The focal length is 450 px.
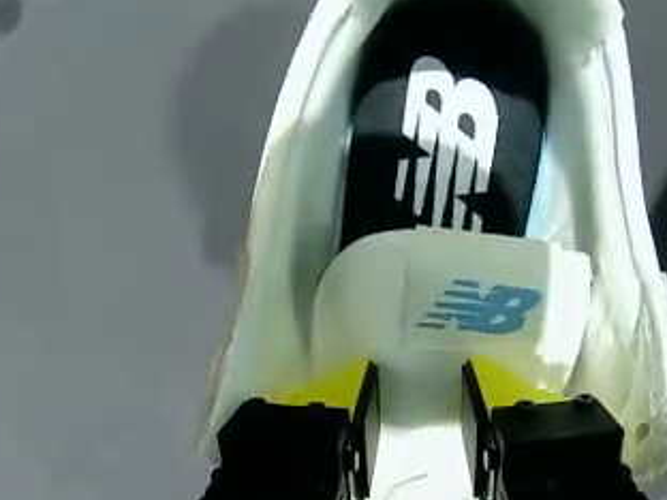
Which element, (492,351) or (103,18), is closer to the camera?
(492,351)

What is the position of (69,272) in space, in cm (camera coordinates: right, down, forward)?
(-13.4, 1.5, 20.2)

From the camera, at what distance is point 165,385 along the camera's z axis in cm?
20.0

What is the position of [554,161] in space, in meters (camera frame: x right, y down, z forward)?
(0.062, -0.025, 0.115)

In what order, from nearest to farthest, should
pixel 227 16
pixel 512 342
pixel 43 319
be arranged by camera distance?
pixel 512 342
pixel 227 16
pixel 43 319

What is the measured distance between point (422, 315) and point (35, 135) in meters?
0.21

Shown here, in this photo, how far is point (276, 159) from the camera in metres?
0.10

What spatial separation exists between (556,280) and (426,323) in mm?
35

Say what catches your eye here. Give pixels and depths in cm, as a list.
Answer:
- shoe tongue (482,304): 10.9 cm

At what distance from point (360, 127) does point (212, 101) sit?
0.267ft

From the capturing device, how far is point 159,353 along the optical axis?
19.8 cm

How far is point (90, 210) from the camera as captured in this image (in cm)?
19.6

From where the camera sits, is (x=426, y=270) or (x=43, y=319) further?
(x=43, y=319)

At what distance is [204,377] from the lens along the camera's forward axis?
7.73 inches

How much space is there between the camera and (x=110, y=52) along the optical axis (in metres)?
0.19

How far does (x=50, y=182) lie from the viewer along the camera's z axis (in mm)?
198

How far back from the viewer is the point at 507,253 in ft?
0.35

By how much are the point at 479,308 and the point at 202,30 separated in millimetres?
162
